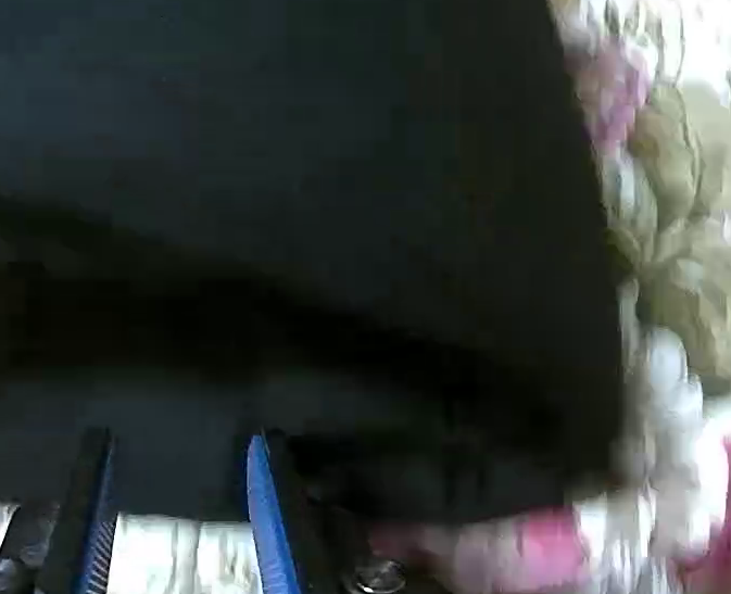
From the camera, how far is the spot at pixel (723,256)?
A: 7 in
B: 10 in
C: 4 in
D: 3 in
A
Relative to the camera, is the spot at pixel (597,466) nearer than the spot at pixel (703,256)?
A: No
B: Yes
B
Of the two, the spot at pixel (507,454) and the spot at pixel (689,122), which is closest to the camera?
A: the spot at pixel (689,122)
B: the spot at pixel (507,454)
B
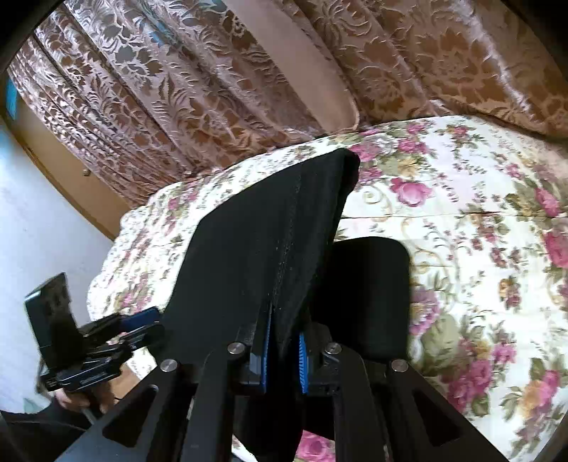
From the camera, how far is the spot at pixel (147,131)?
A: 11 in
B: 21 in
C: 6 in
B
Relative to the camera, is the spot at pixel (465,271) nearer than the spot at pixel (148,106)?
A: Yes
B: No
A
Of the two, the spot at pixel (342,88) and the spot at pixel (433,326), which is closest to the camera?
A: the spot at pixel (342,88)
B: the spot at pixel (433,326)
B
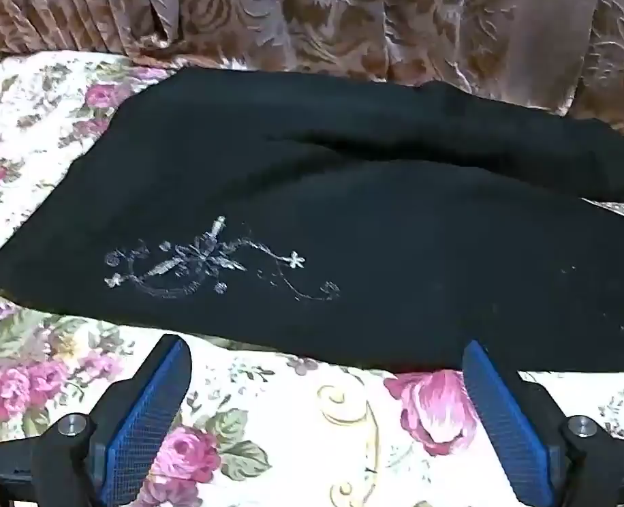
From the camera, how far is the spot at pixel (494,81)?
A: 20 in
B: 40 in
A
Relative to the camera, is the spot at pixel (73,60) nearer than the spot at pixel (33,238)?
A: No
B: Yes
A
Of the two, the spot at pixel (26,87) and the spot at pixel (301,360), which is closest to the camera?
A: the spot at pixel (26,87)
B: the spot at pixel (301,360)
B
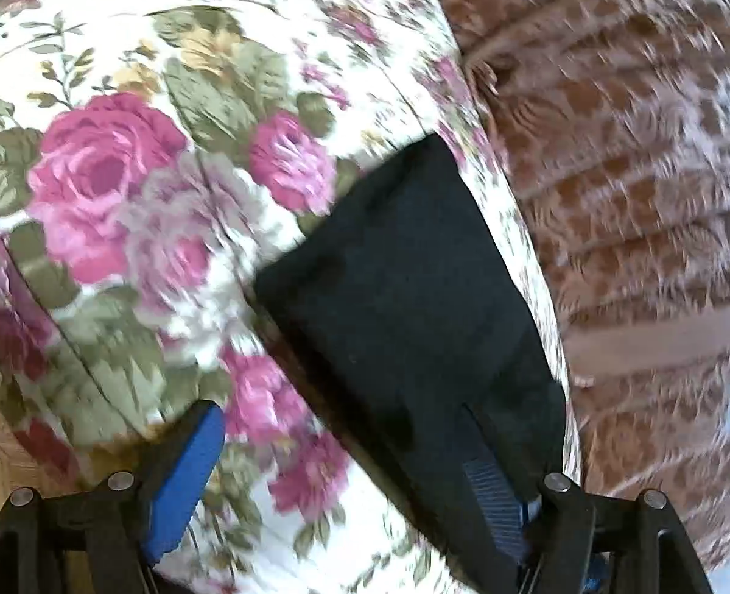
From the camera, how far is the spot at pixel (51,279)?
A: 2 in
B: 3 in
B
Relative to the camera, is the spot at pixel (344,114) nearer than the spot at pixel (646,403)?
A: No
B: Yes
B
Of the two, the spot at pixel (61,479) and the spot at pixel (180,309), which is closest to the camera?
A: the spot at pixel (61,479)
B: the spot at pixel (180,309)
A
